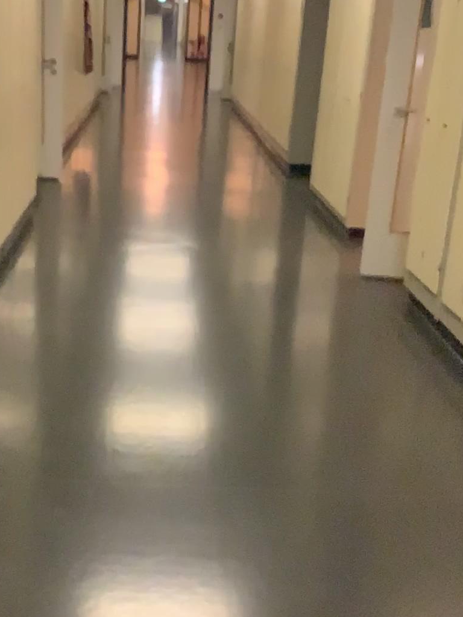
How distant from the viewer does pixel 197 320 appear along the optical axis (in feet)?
15.4

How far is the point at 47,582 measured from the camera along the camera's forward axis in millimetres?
2459

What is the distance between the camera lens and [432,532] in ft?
9.44

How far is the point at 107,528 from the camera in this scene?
2764 millimetres

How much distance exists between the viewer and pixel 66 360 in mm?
4025

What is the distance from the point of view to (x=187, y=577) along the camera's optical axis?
254 cm

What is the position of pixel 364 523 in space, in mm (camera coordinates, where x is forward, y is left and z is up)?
(2900, -398, -647)

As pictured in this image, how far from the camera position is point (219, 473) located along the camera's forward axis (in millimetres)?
3154

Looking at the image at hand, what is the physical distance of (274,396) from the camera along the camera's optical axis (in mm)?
3835

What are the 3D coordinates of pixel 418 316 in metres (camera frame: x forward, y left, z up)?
(5.08, -0.96, -0.04)

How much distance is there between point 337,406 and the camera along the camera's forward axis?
12.4ft
